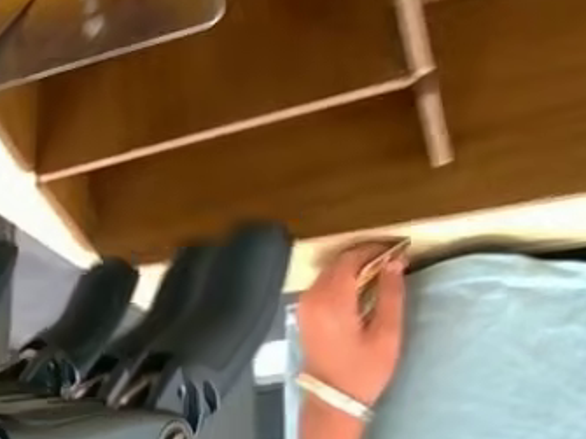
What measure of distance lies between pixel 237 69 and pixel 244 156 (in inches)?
1.16

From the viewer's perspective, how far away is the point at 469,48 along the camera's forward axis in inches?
8.19

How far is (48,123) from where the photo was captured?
19.8 centimetres

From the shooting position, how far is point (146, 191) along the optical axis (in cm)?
21.5

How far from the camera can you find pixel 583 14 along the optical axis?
8.07 inches

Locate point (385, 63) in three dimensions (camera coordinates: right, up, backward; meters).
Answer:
(0.020, 0.035, -0.180)

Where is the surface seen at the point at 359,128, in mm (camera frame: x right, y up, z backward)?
(16, 24, -207)

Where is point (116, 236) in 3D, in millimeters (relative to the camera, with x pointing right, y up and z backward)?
(-51, -5, -212)

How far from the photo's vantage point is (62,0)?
154 mm

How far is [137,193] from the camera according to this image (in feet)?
0.708

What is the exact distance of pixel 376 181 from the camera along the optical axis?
20.0 centimetres

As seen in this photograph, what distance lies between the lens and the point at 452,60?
20.8cm

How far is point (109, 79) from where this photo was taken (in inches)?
7.80
